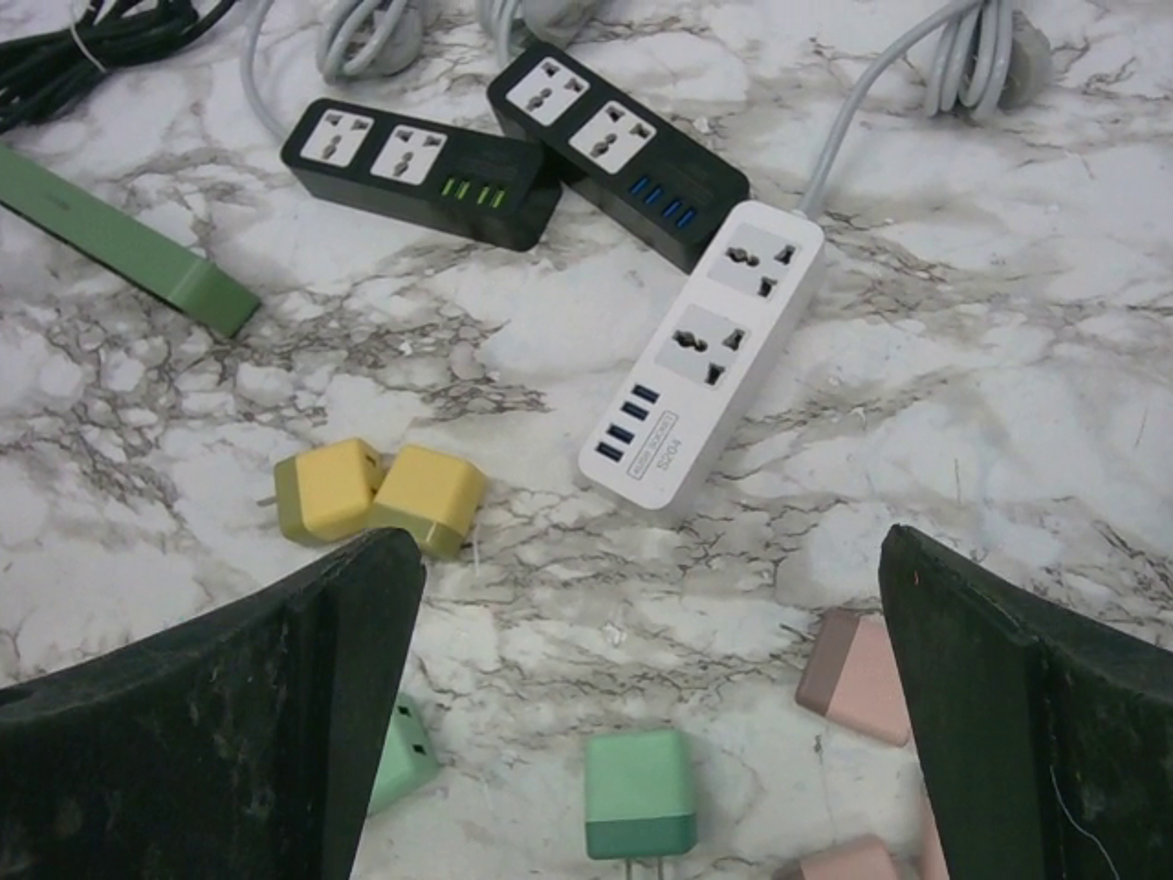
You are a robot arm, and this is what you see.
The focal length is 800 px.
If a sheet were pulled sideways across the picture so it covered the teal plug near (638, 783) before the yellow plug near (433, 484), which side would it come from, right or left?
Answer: right
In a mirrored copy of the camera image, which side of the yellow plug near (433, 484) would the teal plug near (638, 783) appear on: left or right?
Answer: left
